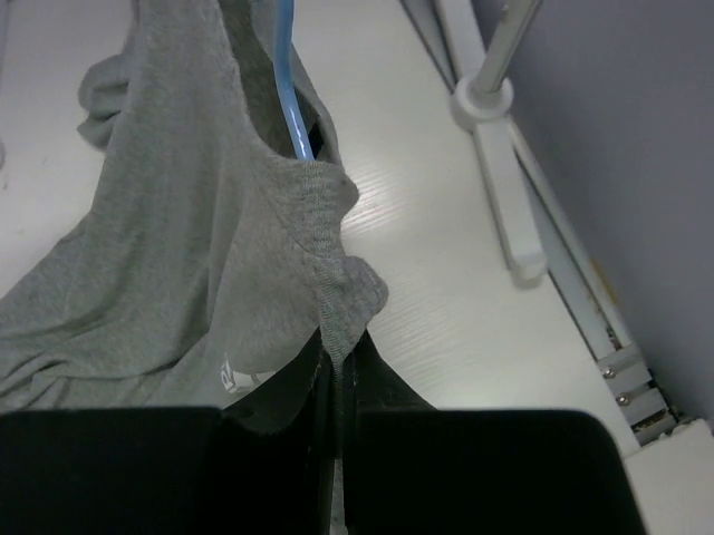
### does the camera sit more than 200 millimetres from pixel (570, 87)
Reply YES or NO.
YES

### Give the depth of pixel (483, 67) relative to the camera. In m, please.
About 0.391 metres

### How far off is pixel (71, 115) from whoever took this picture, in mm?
About 451 millimetres

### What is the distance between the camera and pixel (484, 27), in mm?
About 463 millimetres

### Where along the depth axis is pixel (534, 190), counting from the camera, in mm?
About 460 millimetres

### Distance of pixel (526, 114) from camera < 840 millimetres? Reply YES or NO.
YES

